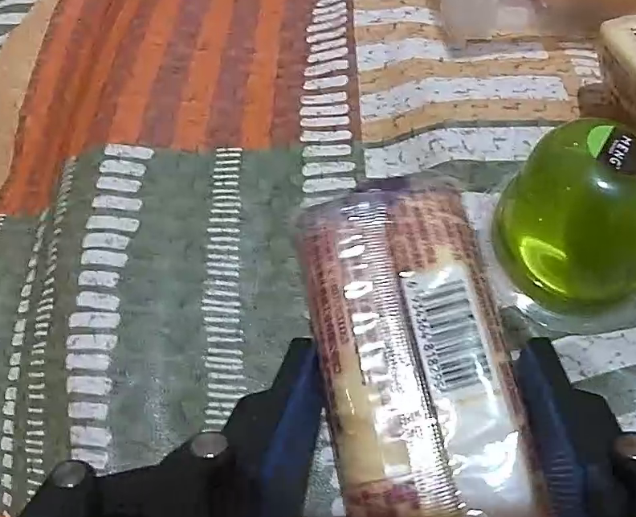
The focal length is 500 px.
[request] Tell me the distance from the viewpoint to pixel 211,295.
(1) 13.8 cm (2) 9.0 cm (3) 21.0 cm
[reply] (1)
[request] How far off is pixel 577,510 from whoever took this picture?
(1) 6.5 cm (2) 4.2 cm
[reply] (1)
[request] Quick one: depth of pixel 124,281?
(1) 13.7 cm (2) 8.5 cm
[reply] (1)
